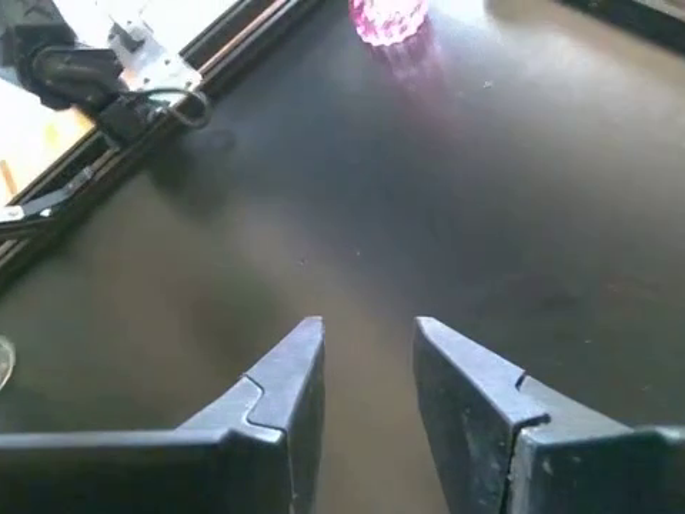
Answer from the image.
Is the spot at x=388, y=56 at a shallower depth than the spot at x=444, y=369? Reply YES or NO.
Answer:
NO
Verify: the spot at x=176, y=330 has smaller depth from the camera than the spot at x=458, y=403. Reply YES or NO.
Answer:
NO
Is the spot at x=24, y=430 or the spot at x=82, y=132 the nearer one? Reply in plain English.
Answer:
The spot at x=24, y=430, it seems.
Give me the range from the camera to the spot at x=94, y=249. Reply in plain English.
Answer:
About 45.1cm.
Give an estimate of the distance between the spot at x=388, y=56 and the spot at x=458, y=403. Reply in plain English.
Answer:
roughly 41.1cm
